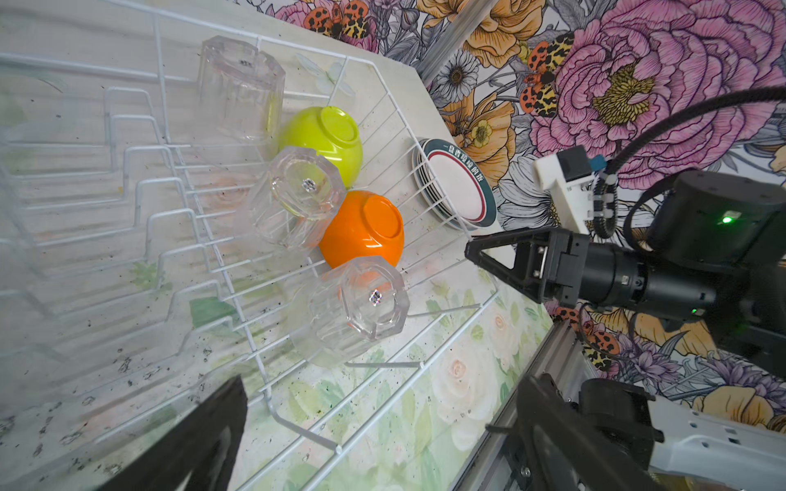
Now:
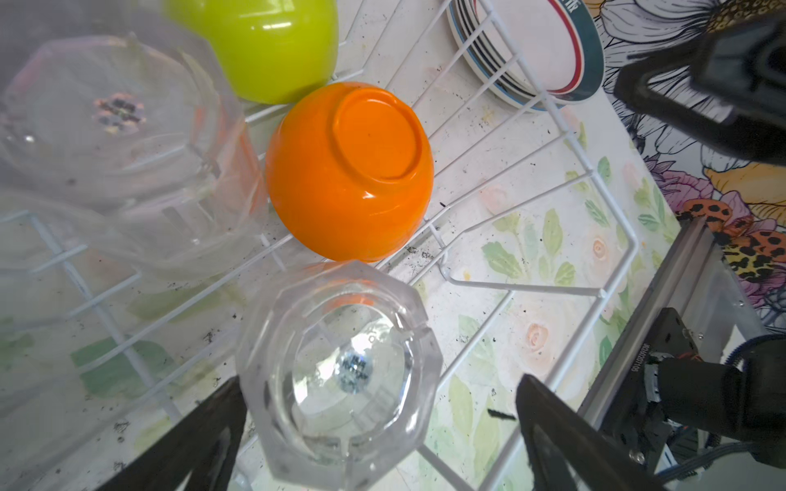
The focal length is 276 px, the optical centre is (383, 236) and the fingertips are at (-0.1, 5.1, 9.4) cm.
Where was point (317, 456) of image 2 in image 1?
[364, 320]
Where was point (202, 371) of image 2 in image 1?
[256, 331]
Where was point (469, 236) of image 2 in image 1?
[418, 292]
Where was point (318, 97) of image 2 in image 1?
[356, 194]
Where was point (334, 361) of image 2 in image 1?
[369, 292]
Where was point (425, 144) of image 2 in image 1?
[402, 226]
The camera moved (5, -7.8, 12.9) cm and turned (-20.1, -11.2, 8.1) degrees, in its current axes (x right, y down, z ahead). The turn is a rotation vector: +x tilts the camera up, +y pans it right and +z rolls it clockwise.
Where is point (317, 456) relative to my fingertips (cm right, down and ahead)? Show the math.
Same point in image 1: (364, 320)
Lens distortion: small
Without the rotation = (364, 320) rotated by (20.1, 11.2, -8.1) degrees = (423, 219)
Shift in y = 219 - 456 = -237 px
Pixels from centre = 219 - 236 = -17 px
Depth = (focal length * move down - pixels from centre * move ahead) / shift = (276 * (-7.8) - (-17) * 12.9) / (-237) = (-2152.8 - (-219.3)) / (-237) = -1933.5 / (-237) = 8.2 cm
Right of the camera ~ -1.9 cm
Down from the camera ~ 6.1 cm
From the fingertips = (right, down, depth) - fingertips = (-1.9, 6.1, 8.2) - (-0.1, 5.1, 9.4) = (-1.8, 1.0, -1.2) cm
Between the fingers? yes
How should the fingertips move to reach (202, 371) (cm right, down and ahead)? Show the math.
Same point in image 1: (256, 331)
Lens distortion: small
Without the rotation = (256, 331) rotated by (20.1, 11.2, -8.1) degrees = (329, 239)
Shift in y = 239 - 371 = -132 px
Pixels from centre = 239 - 236 = 3 px
Depth = (focal length * move down - pixels from centre * move ahead) / shift = (276 * (-7.8) - 3 * 12.9) / (-132) = (-2152.8 - 38.7) / (-132) = -2191.5 / (-132) = 16.6 cm
Right of the camera ~ -10.8 cm
Down from the camera ~ 7.6 cm
From the fingertips = (right, down, depth) - fingertips = (-10.8, 7.6, 16.6) - (-0.1, 5.1, 9.4) = (-10.7, 2.5, 7.2) cm
Between the fingers? no
